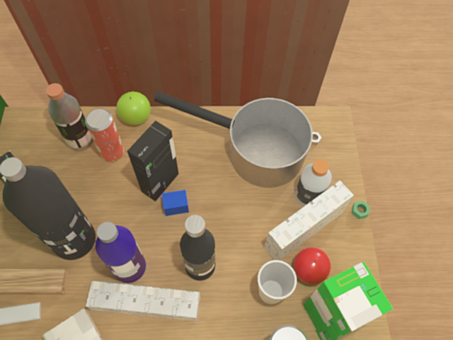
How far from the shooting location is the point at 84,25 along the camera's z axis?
1164mm

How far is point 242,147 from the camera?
3.296 ft

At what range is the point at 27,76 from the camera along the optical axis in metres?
1.851

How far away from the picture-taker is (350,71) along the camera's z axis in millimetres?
1894

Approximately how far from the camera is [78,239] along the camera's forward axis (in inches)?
32.39

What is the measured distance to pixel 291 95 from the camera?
1.445 meters

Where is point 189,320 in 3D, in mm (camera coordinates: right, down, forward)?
(-69, 280, 832)

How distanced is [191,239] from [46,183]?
236mm

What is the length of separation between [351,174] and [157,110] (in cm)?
46.8

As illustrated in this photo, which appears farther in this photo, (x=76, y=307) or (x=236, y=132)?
(x=236, y=132)

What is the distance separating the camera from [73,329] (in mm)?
797

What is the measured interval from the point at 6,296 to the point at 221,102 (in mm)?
873

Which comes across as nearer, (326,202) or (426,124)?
(326,202)

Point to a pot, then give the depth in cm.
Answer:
(260, 137), 101.8 cm

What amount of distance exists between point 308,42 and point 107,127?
640mm

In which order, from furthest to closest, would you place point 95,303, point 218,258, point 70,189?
point 70,189, point 218,258, point 95,303

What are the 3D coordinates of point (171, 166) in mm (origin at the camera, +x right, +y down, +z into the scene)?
(-112, -7, 916)

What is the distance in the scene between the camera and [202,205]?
943 millimetres

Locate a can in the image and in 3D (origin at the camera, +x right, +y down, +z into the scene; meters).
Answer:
[105, 134], at (-0.241, -0.070, 0.888)
